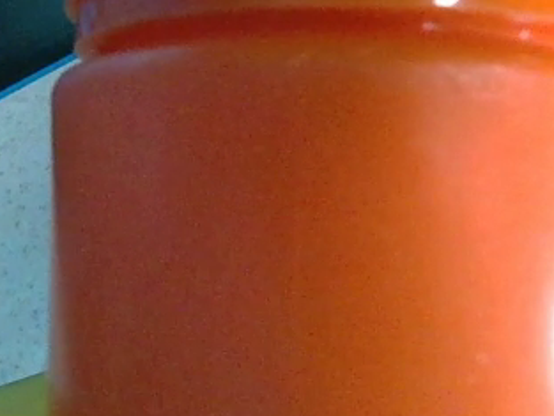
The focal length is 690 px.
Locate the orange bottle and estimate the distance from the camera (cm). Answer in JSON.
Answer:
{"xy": [353, 277], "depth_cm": 4.6}

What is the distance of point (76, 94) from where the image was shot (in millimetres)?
54

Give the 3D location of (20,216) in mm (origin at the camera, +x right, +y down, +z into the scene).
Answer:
(-164, 4, 459)

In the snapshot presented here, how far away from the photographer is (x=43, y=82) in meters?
0.554

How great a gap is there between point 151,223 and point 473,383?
2.5cm

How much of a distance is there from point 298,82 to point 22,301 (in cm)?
40.2

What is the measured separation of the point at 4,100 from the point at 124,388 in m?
0.538

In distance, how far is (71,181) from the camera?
55 mm

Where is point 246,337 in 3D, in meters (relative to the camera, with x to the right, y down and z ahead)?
(-0.002, 0.009, 0.048)

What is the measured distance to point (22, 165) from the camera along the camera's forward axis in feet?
1.611

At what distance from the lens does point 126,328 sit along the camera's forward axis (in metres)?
0.051

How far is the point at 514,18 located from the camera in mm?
47

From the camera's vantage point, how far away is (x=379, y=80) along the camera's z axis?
0.044 m

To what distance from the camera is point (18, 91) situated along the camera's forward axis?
0.548 m
